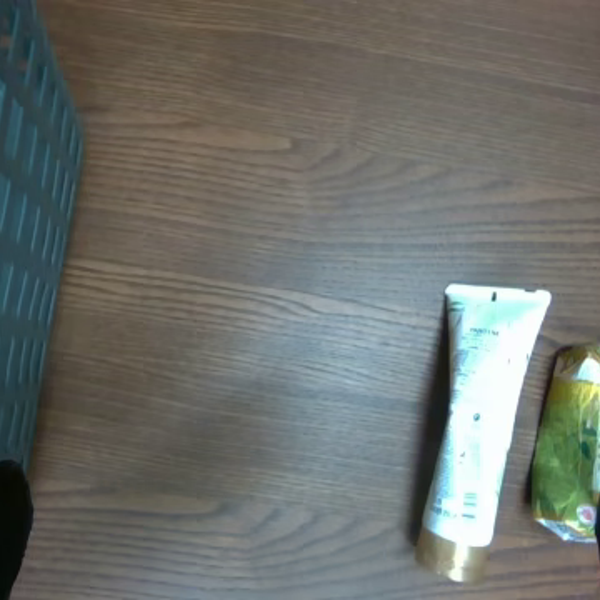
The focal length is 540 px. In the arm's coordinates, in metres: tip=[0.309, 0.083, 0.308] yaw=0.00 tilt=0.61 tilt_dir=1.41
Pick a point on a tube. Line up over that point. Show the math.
Tube: at (494, 314)
Spot straight below the gripper: (257, 406)
Gap right in the picture: about 0.171 m
Gap up in the picture: about 0.069 m
Picture right, in the arm's axes = (cos(yaw), sin(yaw)) = (cos(0.00), sin(0.00)) = (1.000, 0.000)
Picture up, in the arm's axes = (-sin(yaw), cos(yaw)) = (0.000, 1.000)
Move = gap right * picture right + gap up * picture up = 0.171 * (1.000, 0.000) + 0.069 * (0.000, 1.000) = (0.171, 0.069) m
Goal = tip + move = (0.309, 0.083) + (0.171, 0.069) = (0.480, 0.152) m
Length of the move = sqrt(0.171^2 + 0.069^2) = 0.184 m
Already lined up (within 0.02 m)? 0.184 >= 0.02, so no
